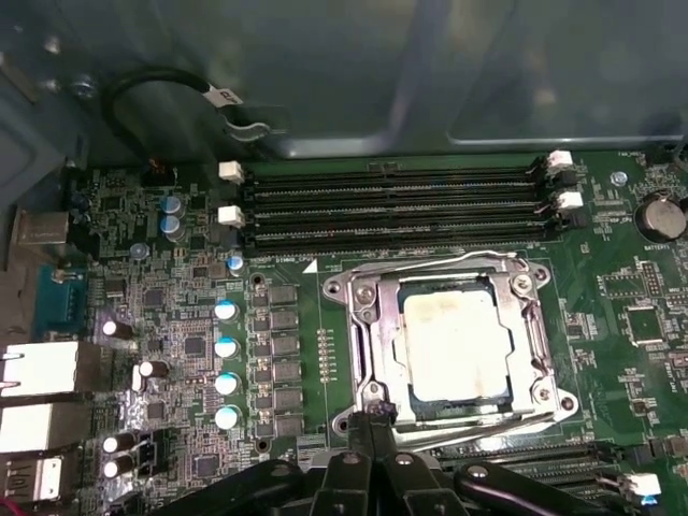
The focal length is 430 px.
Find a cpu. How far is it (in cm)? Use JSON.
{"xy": [457, 342], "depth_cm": 17.6}
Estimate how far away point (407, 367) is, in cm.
17.3
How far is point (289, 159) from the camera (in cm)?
20.4
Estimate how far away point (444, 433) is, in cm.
17.1
